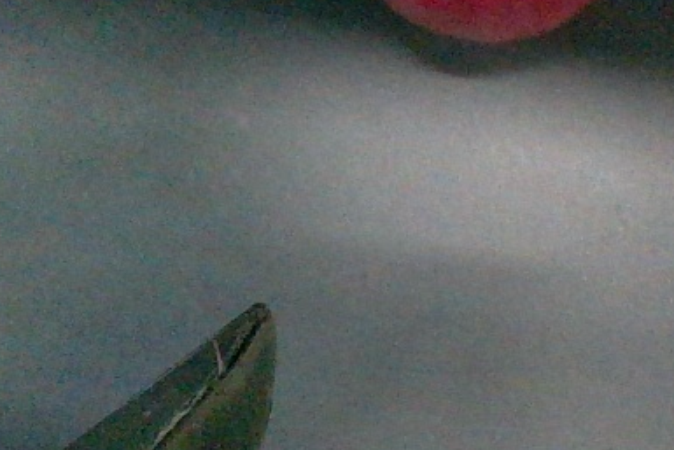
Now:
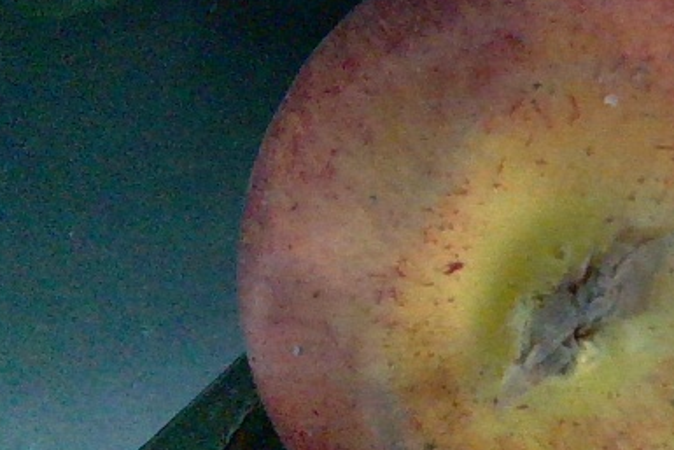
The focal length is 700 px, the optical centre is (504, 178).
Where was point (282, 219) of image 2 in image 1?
moved
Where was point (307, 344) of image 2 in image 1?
moved
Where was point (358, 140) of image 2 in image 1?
moved
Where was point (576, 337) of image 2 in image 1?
moved
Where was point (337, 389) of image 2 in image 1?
moved
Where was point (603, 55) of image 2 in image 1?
out of view
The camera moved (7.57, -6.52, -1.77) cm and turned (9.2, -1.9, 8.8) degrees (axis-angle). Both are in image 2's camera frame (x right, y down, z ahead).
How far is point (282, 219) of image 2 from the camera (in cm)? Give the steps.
Match in image 1: it moved, so can't triangulate
Depth by eye ≈ 6.3 cm
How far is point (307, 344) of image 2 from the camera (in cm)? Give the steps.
Match in image 1: it moved, so can't triangulate
Depth by eye ≈ 6.2 cm
